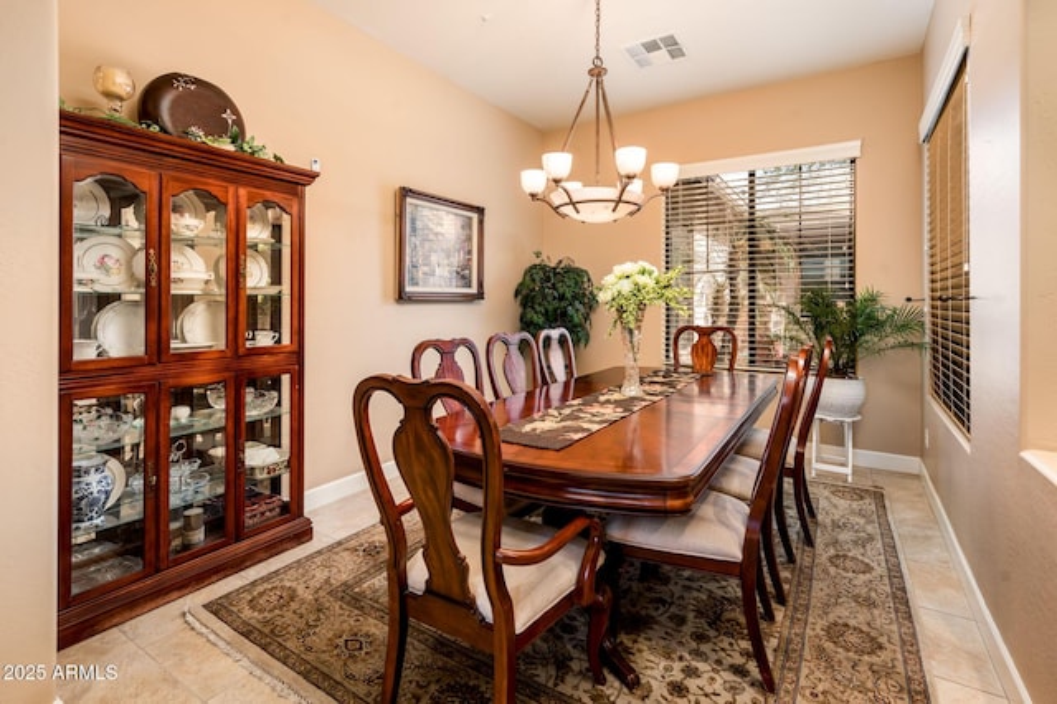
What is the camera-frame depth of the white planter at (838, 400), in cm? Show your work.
Opposite edges: (819, 397), (865, 397)
True span across the view ≈ 32.3 cm
Apparent span = 865 - 819 = 46 px
Focal length ≈ 540 px
Distance = focal length · true span / apparent span = 540 · 32.3 / 46 = 379.2 cm
